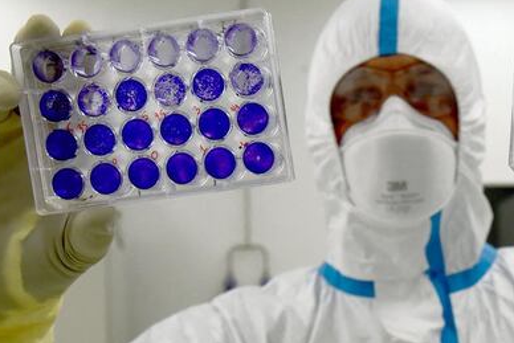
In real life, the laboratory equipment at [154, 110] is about 15 cm long.
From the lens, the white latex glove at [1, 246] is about 72 cm away.
